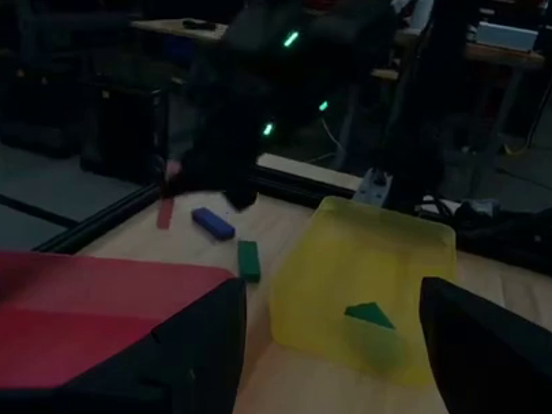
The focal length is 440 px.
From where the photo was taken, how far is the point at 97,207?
233.2 centimetres

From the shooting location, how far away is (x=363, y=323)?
40.8cm

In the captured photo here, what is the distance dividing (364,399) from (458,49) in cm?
45.7

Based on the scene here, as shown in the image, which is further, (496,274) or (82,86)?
(82,86)

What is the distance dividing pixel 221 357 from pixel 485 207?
788 mm

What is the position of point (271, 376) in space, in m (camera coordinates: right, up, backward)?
(-0.004, -0.163, -0.417)

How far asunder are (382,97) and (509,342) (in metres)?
2.93

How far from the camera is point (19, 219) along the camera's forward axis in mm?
2163

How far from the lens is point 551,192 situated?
3053 mm

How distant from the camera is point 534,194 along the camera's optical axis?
3.00 meters

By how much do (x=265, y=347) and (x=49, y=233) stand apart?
194.8cm

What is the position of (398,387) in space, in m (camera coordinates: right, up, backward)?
(0.121, -0.177, -0.421)

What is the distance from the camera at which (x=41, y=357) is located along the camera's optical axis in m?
0.41

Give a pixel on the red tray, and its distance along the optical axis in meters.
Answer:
(4,335), 0.427 meters

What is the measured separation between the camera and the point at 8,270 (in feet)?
1.47

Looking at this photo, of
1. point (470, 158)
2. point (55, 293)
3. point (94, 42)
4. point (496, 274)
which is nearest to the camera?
point (55, 293)

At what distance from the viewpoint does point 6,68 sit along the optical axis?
267.9cm

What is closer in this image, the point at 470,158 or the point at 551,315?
the point at 551,315
